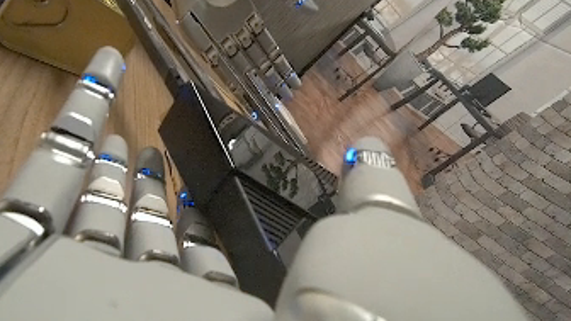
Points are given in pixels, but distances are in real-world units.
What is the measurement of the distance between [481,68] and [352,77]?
0.31 meters

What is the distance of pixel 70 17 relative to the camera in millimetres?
234

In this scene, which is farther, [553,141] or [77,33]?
[553,141]

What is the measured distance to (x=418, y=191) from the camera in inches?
29.03

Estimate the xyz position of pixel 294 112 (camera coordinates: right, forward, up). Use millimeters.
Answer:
(20, 1131, 129)

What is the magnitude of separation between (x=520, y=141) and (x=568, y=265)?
0.21m

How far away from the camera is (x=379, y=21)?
1094 mm

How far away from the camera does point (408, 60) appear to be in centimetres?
96.2

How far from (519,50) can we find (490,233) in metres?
0.37

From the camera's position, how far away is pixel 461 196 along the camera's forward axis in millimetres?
689

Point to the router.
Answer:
(245,211)

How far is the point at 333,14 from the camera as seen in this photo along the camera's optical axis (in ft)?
7.26

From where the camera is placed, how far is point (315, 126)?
1032 mm

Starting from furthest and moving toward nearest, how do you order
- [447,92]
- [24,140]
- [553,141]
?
[447,92] > [553,141] > [24,140]

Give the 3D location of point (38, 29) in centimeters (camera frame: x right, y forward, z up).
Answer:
(-15.9, 22.3, 7.8)

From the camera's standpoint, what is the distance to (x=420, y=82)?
2.941 feet

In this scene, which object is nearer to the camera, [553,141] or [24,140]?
[24,140]

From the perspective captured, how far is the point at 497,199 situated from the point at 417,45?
17.77 inches
